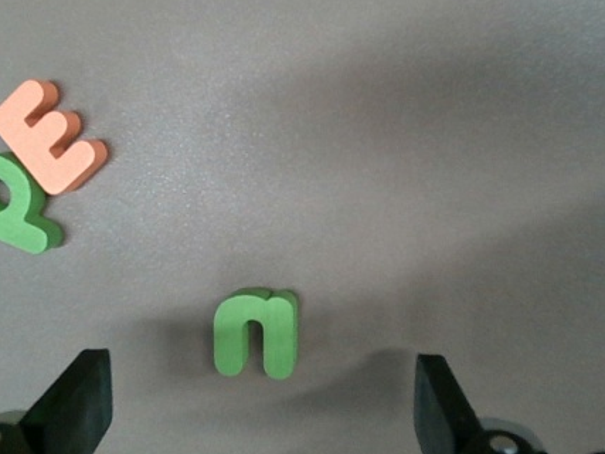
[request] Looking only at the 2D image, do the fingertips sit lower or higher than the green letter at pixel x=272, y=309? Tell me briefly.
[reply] In the 2D image, the fingertips appear lower than the green letter at pixel x=272, y=309.
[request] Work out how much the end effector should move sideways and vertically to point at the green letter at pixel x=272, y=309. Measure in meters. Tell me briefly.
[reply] Move 0.003 m right and 0.025 m up to align with the green letter at pixel x=272, y=309.
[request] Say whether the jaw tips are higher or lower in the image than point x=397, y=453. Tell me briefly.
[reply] In the image, the jaw tips appear higher than point x=397, y=453.
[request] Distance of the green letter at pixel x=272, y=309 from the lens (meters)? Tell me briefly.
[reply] 0.155 m, roughly.
